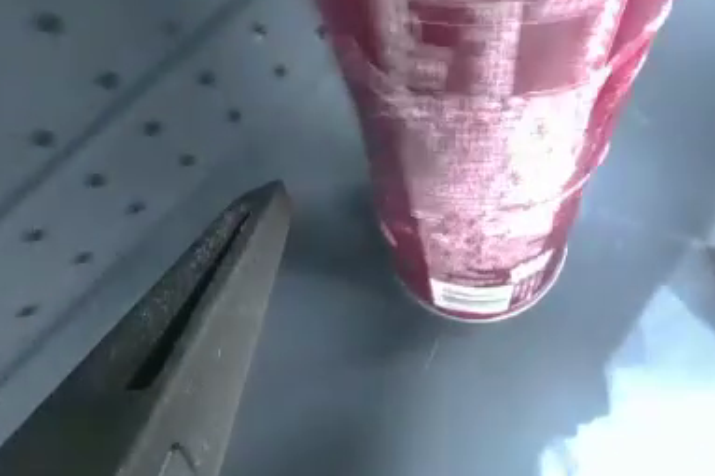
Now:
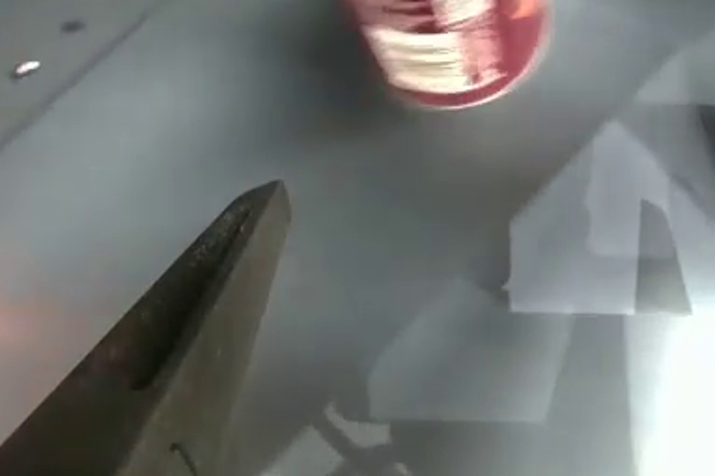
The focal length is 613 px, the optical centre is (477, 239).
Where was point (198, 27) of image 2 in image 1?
hidden
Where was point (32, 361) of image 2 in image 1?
out of view
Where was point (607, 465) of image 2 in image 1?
out of view
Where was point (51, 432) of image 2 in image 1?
on the gripper
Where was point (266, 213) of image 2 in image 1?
on the gripper
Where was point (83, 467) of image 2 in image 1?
on the gripper
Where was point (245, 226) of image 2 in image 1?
on the gripper
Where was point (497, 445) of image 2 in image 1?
out of view
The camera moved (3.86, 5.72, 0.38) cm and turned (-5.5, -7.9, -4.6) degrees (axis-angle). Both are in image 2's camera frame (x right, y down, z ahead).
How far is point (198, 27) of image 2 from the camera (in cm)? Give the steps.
In image 1: hidden, so can't triangulate
Estimated depth ≈ 22.6 cm
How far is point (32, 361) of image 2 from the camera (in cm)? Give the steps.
In image 1: out of view, so can't triangulate
Estimated depth ≈ 19.8 cm
